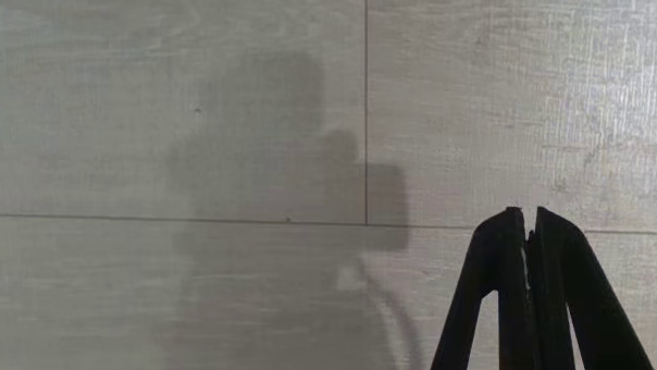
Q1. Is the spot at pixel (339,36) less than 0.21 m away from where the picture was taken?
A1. no

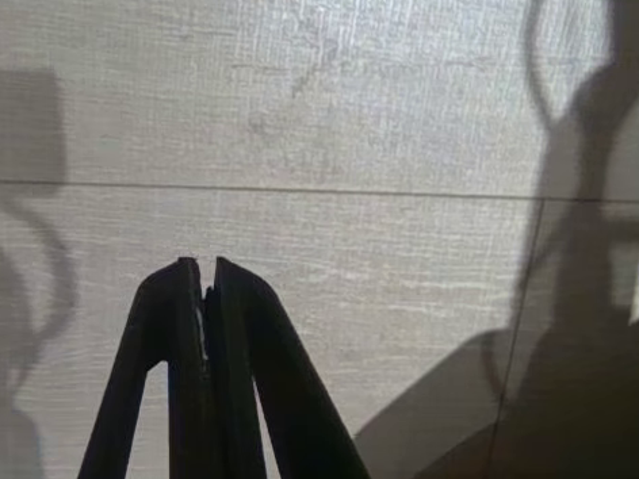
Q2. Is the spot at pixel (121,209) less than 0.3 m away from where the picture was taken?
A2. no

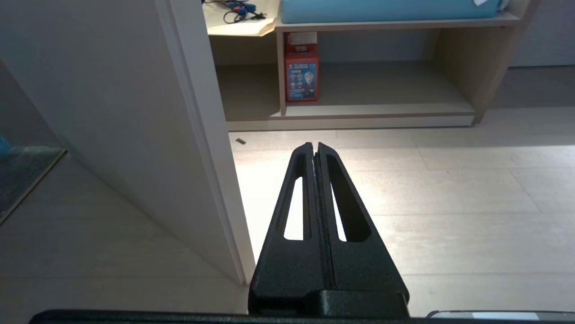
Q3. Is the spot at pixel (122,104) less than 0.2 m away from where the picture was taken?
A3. no

